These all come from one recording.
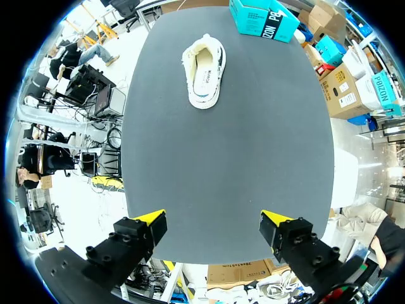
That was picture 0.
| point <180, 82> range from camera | 332 millimeters |
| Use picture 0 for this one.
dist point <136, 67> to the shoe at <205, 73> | 283 millimeters |
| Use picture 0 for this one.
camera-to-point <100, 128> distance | 897 millimeters |
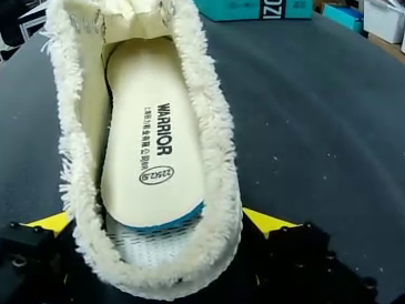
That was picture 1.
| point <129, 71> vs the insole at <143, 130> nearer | The insole at <143, 130> |
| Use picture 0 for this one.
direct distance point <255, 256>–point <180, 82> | 578 millimeters |
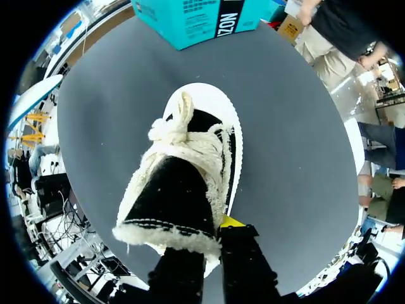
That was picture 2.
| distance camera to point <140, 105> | 197 millimeters |
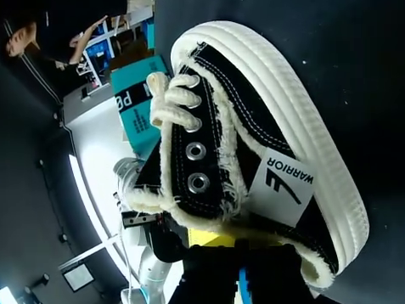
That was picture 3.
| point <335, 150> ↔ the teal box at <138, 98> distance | 398 millimeters |
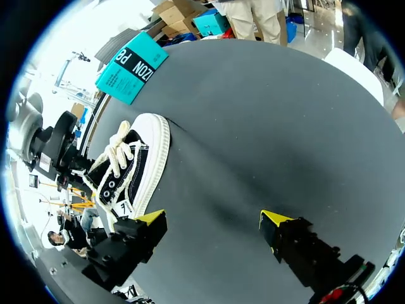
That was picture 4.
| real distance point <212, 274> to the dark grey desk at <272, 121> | 247 millimeters |
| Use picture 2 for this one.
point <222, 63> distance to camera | 205 millimeters |
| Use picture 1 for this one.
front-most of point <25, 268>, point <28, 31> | Point <25, 268> |
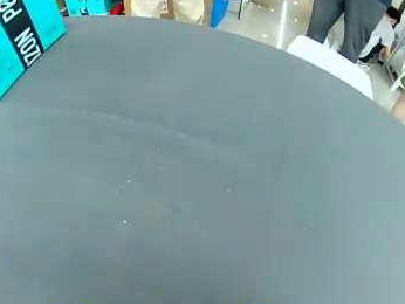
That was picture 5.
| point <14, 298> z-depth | 158 millimeters |
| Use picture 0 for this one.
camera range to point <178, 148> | 331 millimeters |
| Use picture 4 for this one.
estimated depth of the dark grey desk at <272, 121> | 167 millimeters |
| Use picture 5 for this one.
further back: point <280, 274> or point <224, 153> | Point <224, 153> |
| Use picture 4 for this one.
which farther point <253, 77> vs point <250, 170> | Point <253, 77> |
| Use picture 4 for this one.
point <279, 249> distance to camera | 64 millimeters |
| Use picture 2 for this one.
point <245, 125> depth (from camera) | 210 millimeters |
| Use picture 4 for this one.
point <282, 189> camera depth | 145 millimeters |
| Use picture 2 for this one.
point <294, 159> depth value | 218 millimeters |
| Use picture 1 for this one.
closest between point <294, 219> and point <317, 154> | Point <294, 219> |
